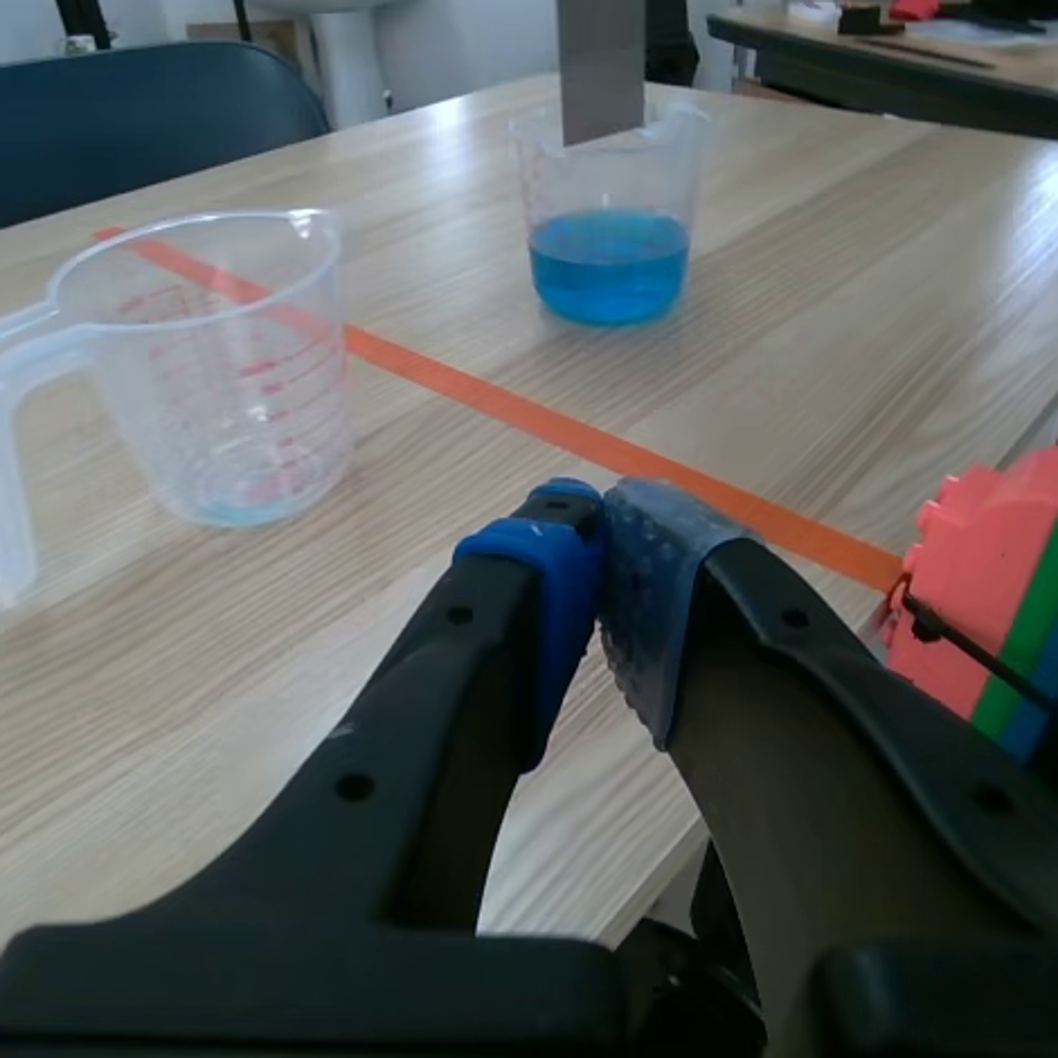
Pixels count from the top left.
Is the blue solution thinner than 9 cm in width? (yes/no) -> yes
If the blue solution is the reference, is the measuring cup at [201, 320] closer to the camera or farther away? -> closer
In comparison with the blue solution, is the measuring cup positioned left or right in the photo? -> left
